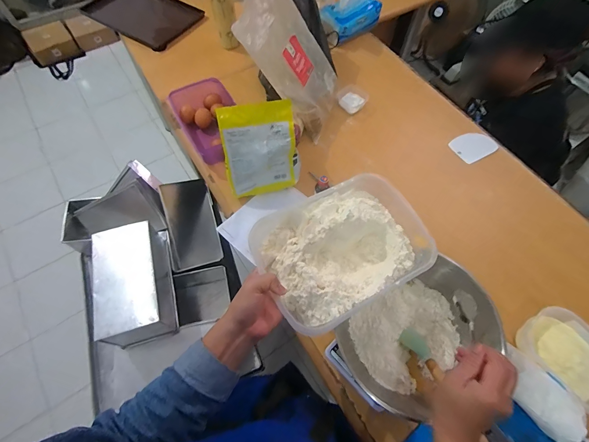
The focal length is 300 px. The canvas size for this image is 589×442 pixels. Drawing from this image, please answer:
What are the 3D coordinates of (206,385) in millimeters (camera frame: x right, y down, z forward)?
(-105, 196, 358)

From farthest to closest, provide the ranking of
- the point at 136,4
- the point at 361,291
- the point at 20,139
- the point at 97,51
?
1. the point at 97,51
2. the point at 20,139
3. the point at 136,4
4. the point at 361,291

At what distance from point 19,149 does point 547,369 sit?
2174 mm

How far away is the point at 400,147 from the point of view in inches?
33.63

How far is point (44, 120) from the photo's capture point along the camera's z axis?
64.35 inches

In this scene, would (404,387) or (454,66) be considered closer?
(404,387)

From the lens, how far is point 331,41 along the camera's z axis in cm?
96.6

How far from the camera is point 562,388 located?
19.94 inches

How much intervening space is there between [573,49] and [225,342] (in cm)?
114.9

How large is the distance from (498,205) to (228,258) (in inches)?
27.10

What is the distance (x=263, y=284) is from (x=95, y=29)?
8.774 feet

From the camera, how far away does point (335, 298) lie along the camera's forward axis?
15.74 inches

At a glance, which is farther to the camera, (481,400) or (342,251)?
(342,251)

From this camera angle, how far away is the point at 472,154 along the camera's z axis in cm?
79.6

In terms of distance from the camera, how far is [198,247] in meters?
0.887

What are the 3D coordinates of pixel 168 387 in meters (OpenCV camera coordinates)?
(-0.150, 0.199, 0.358)

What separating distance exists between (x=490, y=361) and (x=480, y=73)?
46.12 inches

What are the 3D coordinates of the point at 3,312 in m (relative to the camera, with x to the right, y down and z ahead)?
(-1.265, 0.396, 1.305)

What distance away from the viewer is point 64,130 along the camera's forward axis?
5.683ft

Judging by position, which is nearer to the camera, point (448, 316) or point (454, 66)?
point (448, 316)

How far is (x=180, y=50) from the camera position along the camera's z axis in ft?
3.300

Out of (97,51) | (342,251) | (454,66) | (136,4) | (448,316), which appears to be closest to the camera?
(342,251)

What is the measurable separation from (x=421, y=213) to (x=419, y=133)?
9.32 inches
